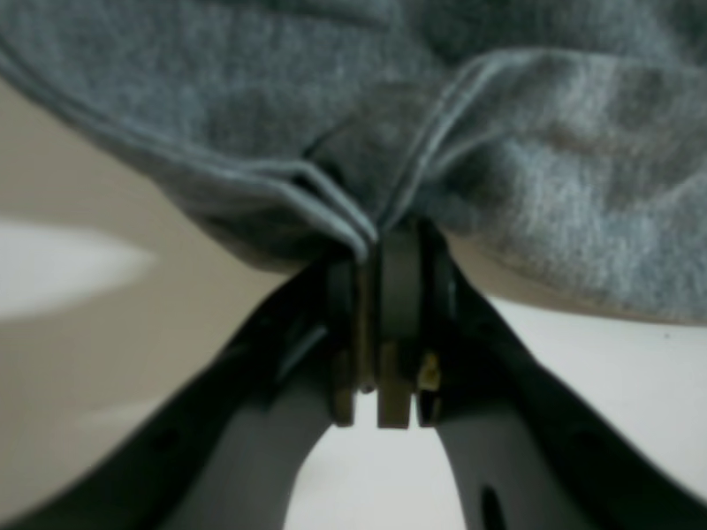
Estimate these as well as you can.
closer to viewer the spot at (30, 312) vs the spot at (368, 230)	The spot at (368, 230).
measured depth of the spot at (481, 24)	98 mm.
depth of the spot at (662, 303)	103 mm.
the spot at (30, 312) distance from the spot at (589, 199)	132 mm.
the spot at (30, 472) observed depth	134 mm.
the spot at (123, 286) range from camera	117 mm.
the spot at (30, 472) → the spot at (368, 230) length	117 mm.
